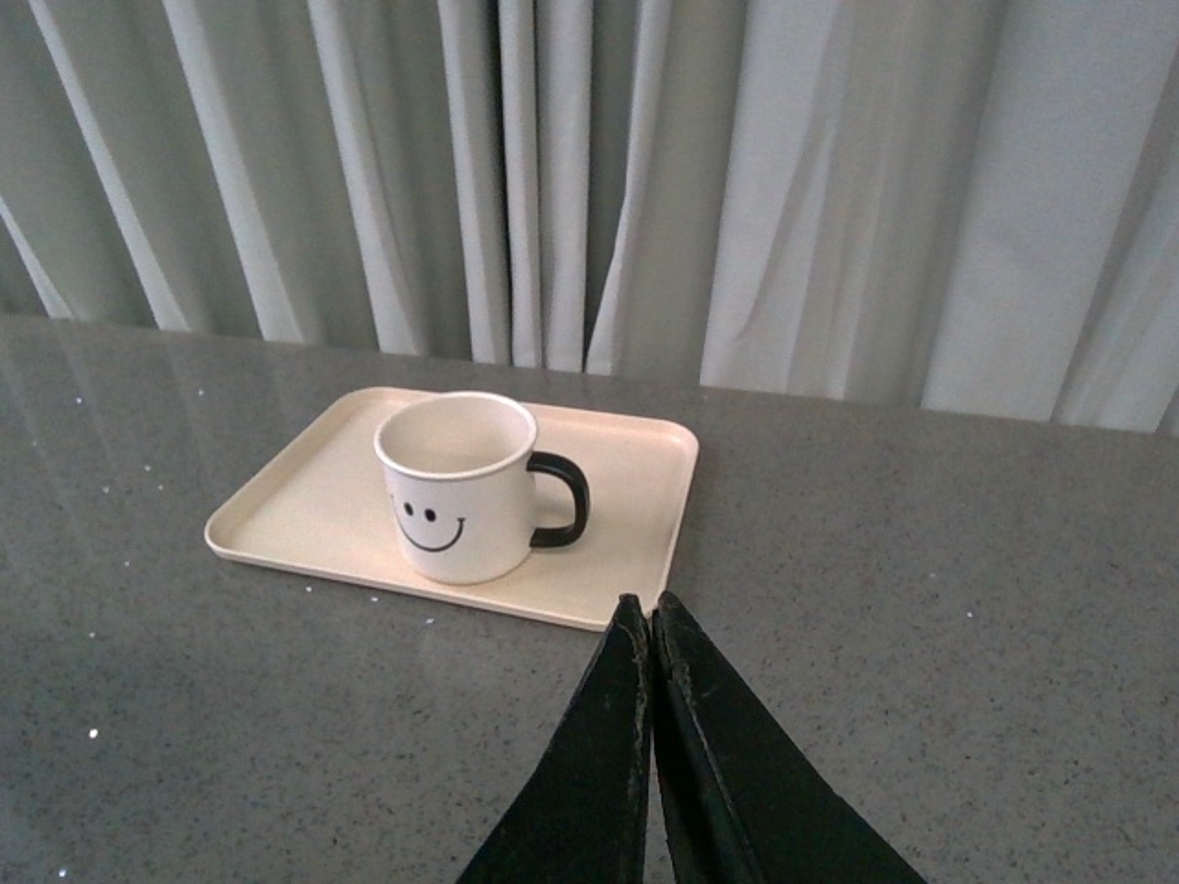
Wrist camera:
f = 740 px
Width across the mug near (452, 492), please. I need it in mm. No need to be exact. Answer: 104
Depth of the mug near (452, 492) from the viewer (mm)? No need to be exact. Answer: 398
